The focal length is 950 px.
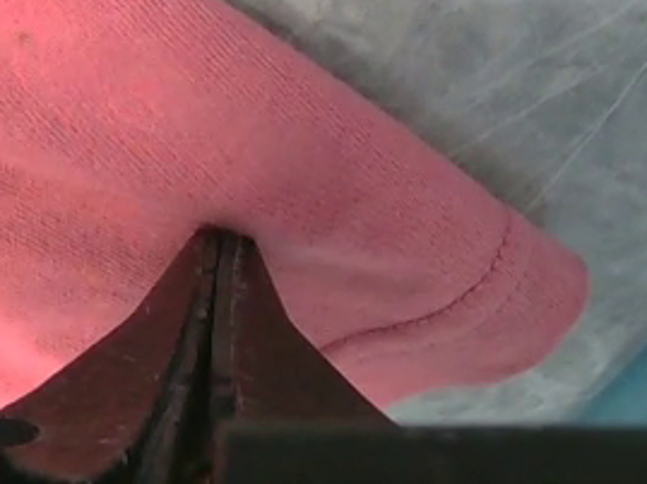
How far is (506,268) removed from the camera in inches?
6.28

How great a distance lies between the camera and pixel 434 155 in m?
0.143

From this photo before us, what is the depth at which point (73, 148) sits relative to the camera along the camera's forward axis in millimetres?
128

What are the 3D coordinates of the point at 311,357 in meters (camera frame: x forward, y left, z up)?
(0.097, 0.001, -0.011)

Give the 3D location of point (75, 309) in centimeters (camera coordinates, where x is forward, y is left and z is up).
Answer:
(15.1, 4.0, -1.1)

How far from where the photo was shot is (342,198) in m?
0.142

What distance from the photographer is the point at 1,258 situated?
140 mm

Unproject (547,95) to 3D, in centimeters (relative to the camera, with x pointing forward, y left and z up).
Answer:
(14.3, -3.3, 2.2)

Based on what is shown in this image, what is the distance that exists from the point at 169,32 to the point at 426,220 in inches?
2.02

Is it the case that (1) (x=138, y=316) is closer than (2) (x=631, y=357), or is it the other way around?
(1) (x=138, y=316)

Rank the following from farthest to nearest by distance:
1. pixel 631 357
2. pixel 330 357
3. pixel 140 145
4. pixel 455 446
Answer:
pixel 631 357, pixel 330 357, pixel 140 145, pixel 455 446

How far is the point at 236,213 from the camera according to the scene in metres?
0.141

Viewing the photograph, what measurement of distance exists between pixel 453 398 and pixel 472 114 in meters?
0.070

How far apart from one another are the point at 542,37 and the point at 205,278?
0.194 ft

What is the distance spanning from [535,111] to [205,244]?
2.12 inches

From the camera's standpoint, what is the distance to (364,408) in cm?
8.4

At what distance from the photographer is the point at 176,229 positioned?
14.2 cm

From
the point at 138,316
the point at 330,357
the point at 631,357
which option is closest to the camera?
the point at 138,316

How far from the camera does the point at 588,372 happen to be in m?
0.195

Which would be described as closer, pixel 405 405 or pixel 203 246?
pixel 203 246

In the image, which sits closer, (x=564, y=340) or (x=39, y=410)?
(x=39, y=410)

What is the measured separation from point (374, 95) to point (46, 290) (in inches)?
2.32

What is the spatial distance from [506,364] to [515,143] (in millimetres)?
51
